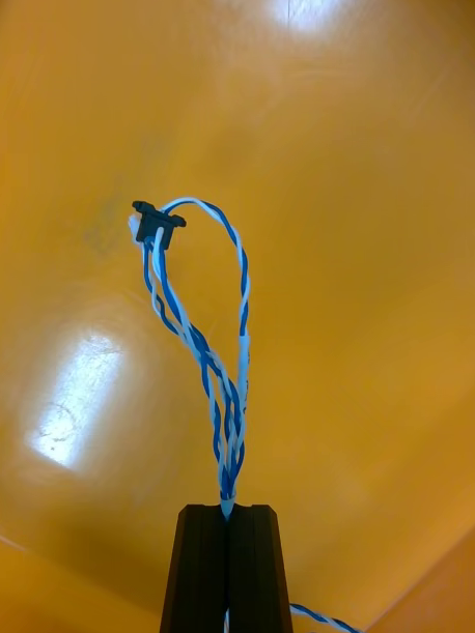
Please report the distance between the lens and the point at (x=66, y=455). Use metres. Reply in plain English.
The point at (x=66, y=455) appears at a camera distance of 0.18 metres.
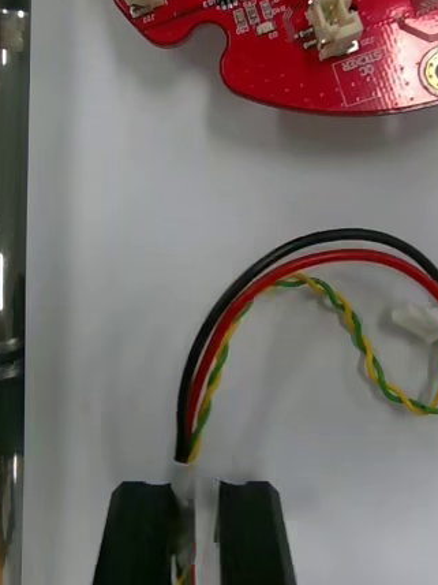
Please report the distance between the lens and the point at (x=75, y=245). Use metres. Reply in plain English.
The point at (x=75, y=245) appears at a camera distance of 0.10 metres.
